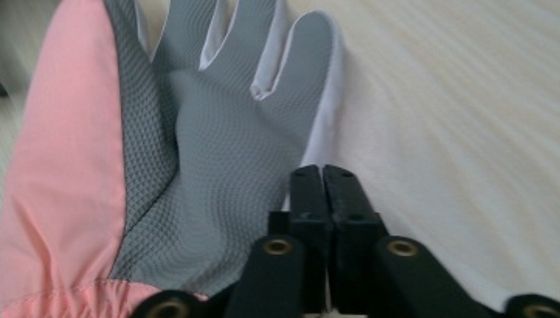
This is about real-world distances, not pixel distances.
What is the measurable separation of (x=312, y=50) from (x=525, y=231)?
4.27 inches

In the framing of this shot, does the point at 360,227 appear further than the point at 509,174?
No

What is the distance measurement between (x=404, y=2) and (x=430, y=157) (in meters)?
0.09

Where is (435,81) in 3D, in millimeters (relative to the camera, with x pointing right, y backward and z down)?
(72, -155, -36)

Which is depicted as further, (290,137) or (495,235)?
(495,235)

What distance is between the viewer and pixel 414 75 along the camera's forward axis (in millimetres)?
158

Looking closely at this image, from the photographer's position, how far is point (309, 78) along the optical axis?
0.432ft

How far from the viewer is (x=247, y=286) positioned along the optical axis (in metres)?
0.06

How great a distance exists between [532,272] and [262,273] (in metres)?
0.11

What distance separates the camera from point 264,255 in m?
0.07

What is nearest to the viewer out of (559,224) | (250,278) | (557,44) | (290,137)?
(250,278)

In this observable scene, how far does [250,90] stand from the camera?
132 millimetres

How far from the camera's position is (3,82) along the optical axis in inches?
7.14

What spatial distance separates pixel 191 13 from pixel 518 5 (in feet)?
0.53

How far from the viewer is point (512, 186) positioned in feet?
0.44

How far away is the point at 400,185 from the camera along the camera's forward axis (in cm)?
13.7

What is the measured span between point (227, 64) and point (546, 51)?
149mm

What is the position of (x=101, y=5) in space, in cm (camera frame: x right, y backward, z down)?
(-6.1, -11.6, -5.2)

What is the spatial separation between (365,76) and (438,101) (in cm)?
3.5

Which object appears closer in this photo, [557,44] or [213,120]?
[213,120]

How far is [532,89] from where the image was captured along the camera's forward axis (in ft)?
0.49

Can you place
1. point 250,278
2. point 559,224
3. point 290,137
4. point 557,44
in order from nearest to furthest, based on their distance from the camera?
point 250,278 → point 290,137 → point 559,224 → point 557,44

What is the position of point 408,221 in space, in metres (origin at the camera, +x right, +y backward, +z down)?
(0.051, -0.131, 0.025)
